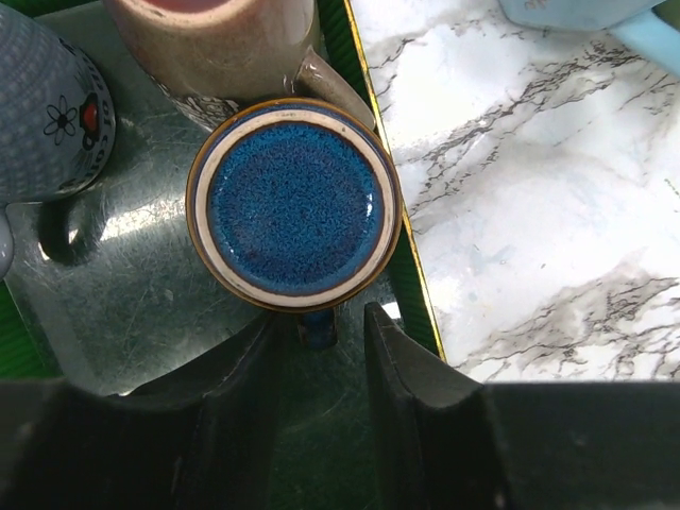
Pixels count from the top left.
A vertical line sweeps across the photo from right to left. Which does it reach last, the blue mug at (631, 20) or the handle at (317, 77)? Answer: the handle
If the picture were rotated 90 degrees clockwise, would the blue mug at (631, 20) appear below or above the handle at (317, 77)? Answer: below
